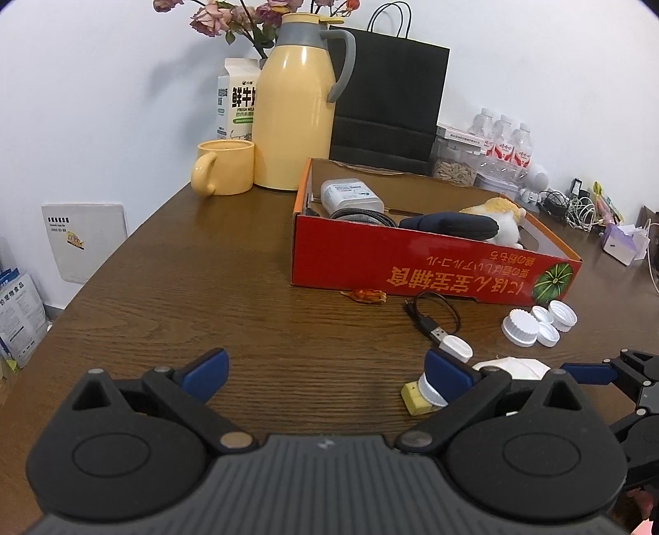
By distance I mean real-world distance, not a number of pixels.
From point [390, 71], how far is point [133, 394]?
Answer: about 654 millimeters
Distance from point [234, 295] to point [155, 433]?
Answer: about 213 millimeters
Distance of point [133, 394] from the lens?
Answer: about 79 millimeters
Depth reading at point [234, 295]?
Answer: about 262 millimeters
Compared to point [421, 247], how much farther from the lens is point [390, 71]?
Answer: about 260 millimeters
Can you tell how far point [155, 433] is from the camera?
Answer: about 54 millimeters
